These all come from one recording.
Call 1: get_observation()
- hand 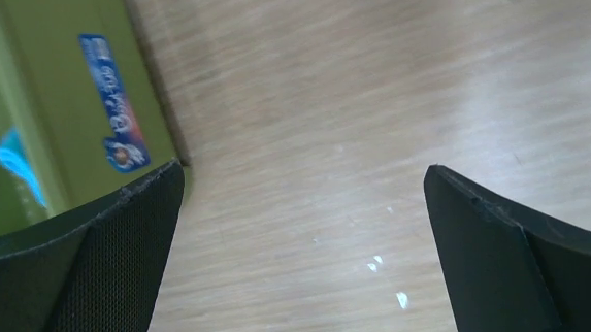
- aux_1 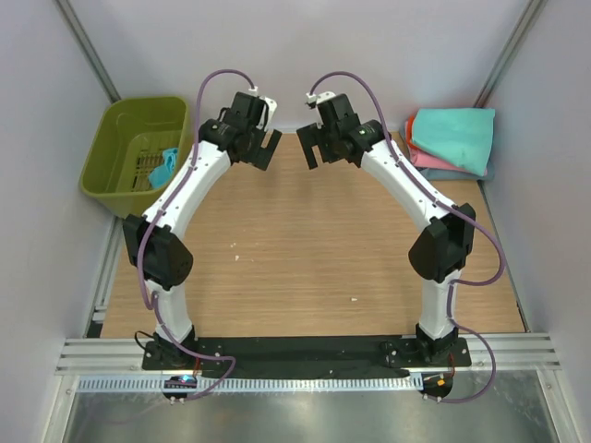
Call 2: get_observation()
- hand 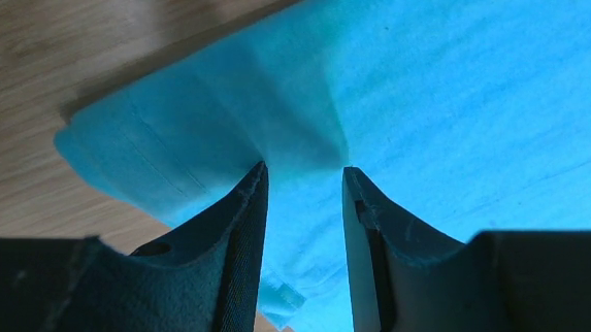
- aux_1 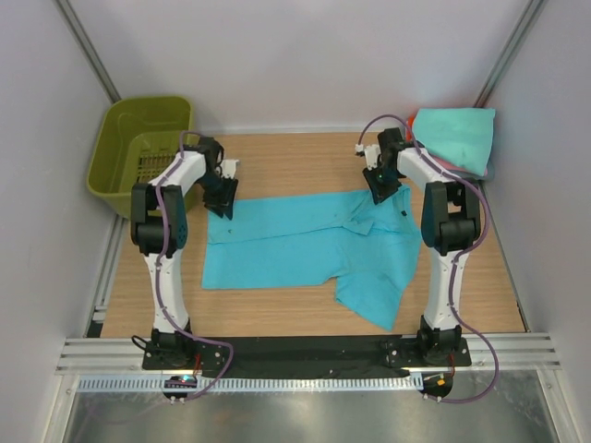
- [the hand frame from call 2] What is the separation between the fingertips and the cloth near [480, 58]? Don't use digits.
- seven centimetres
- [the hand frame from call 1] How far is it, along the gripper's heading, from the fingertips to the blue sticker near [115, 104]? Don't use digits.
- fourteen centimetres
